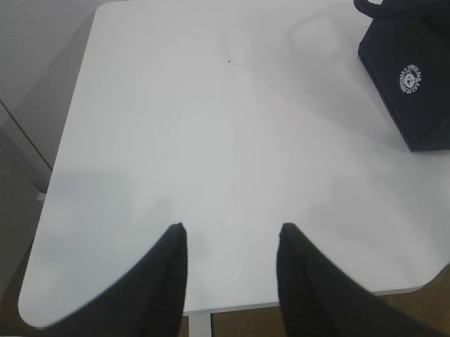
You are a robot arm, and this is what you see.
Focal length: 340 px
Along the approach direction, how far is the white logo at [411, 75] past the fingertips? 331 mm
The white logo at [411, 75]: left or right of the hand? Right
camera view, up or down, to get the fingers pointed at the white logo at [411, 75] Up
